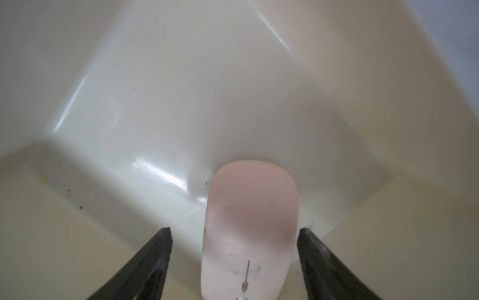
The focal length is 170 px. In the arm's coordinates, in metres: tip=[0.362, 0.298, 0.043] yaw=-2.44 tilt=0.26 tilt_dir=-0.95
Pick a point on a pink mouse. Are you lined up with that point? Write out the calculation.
Pink mouse: at (250, 221)
Going straight down, the gripper lands at: (235, 239)
Gap right in the picture ~ 0.009 m
Gap up in the picture ~ 0.009 m
Picture right, in the arm's axes = (cos(yaw), sin(yaw)) = (cos(-2.44), sin(-2.44)) = (-0.764, -0.645)
Picture up, in the arm's axes = (-sin(yaw), cos(yaw)) = (0.645, -0.764)
Move = gap right * picture right + gap up * picture up = 0.009 * (-0.764, -0.645) + 0.009 * (0.645, -0.764) = (-0.001, -0.013) m
New position = tip + move = (0.362, 0.298) + (-0.001, -0.013) = (0.361, 0.285) m
Length of the move = sqrt((-0.001)**2 + (-0.013)**2) = 0.013 m
Lined up (within 0.02 m)? 0.013 < 0.02, so yes
